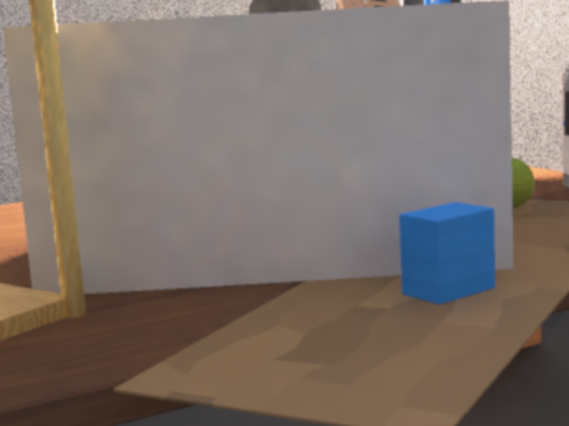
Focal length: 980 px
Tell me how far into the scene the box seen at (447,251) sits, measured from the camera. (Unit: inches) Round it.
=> 29
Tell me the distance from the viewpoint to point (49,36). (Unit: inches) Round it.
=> 28
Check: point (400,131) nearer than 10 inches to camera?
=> no
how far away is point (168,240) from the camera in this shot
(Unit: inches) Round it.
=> 32
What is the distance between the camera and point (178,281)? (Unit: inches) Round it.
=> 32
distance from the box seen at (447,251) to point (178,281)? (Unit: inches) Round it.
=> 9
